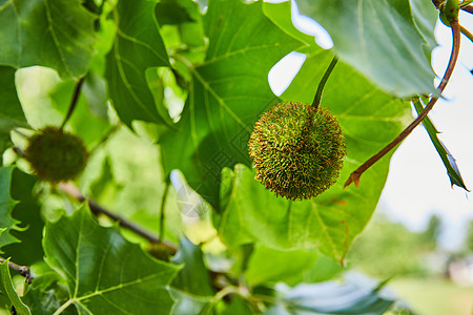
The true width of the green seed ball at (296,150) is 0.029 meters.
Of the green seed ball at (296,150) and the large green leaf at (334,203), the one farther from the camera is the large green leaf.
From where the picture was taken, the brown branch at (422,114) is about 0.195 meters away.
